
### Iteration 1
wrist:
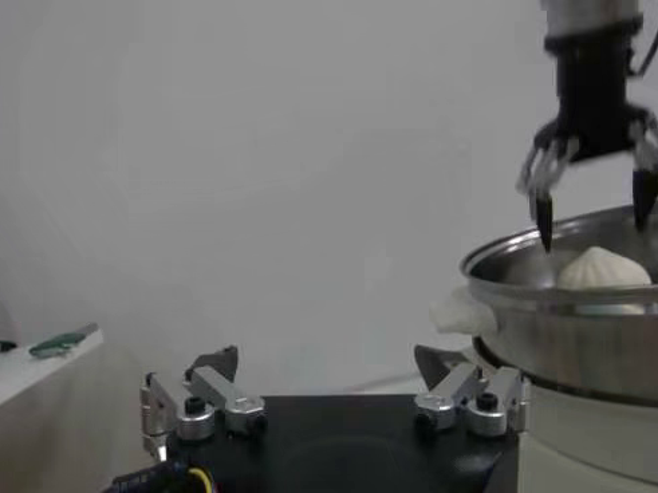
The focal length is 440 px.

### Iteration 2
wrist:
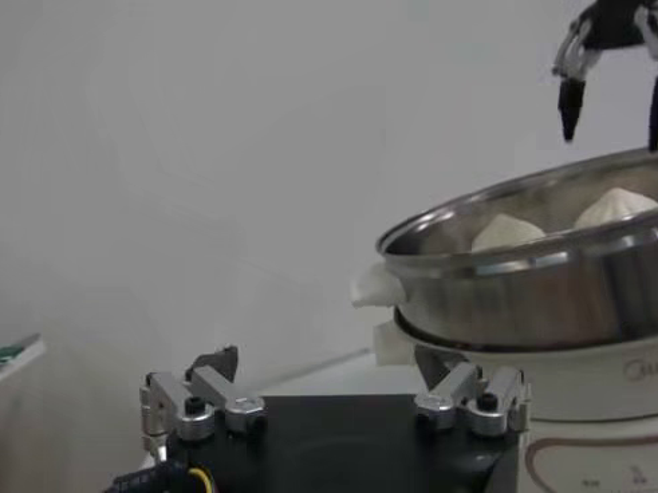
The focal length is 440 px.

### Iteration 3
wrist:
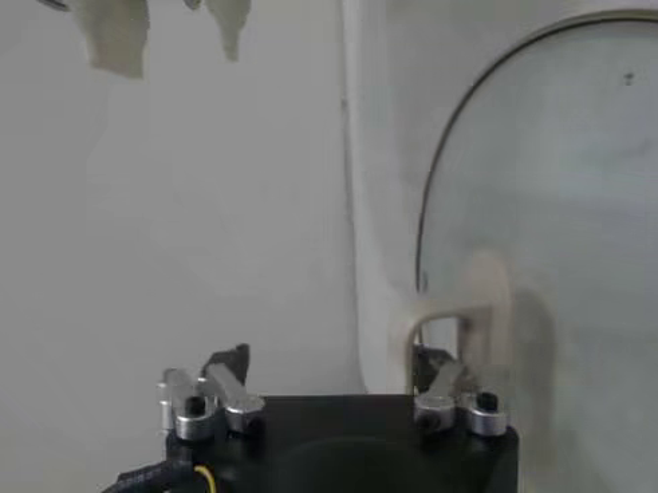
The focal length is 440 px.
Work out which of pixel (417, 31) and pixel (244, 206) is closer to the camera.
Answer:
pixel (417, 31)
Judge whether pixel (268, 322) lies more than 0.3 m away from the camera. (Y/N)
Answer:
Y
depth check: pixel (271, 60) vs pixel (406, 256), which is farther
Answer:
pixel (271, 60)
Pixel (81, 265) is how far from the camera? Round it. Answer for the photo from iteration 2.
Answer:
0.69 m
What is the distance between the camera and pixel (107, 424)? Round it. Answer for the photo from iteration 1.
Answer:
0.74 m
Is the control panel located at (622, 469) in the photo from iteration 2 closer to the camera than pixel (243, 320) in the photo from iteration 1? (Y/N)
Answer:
Y
